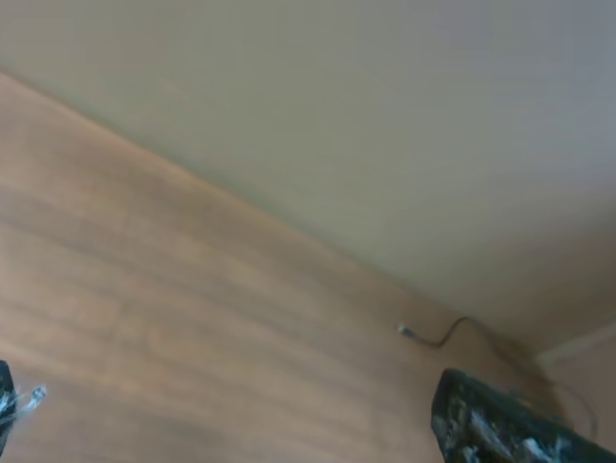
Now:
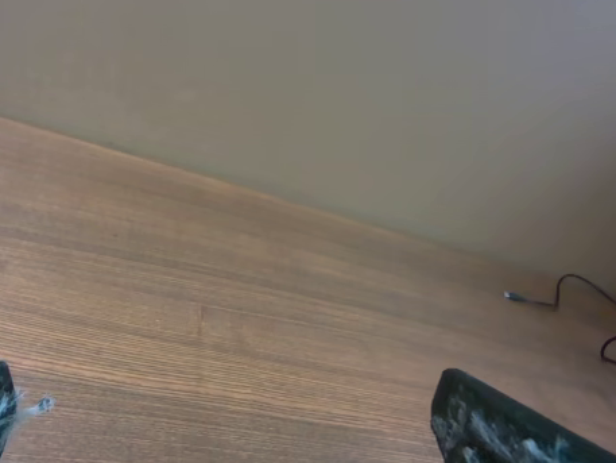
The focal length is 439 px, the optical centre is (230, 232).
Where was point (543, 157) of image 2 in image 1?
[476, 221]
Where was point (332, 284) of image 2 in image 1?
[246, 296]
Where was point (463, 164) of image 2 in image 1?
[404, 208]
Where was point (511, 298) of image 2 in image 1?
[403, 333]
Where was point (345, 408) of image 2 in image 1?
[209, 411]
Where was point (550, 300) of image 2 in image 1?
[437, 339]
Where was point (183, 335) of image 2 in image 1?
[99, 330]
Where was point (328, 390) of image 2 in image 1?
[201, 394]
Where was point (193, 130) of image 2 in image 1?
[170, 121]
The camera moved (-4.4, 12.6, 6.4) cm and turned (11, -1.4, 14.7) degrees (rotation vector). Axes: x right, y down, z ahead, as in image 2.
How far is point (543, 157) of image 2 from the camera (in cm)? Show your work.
Match in image 1: (476, 221)
Lens distortion: small
Corrected for the turn = (476, 221) rotated by (-11, 1.4, -14.7) degrees = (490, 241)
Shift in y = 241 − 157 = 84 px
Pixels from centre = 241 − 232 = 9 px
Depth = (focal length × move down − pixels from centre × move ahead) ÷ shift = (439 × 12.6 − 9 × 6.4) ÷ 84 = (5531.4 − 57.6) ÷ 84 = 5473.8 ÷ 84 = 65.2 cm
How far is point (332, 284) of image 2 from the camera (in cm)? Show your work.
Match in image 1: (246, 296)
Lens distortion: small
Corrected for the turn = (246, 296) rotated by (-11, 1.4, -14.7) degrees = (285, 377)
Shift in y = 377 − 284 = 93 px
Pixels from centre = 377 − 232 = 145 px
Depth = (focal length × move down − pixels from centre × move ahead) ÷ shift = (439 × 12.6 − 145 × 6.4) ÷ 93 = (5531.4 − 928) ÷ 93 = 4603.4 ÷ 93 = 49.5 cm
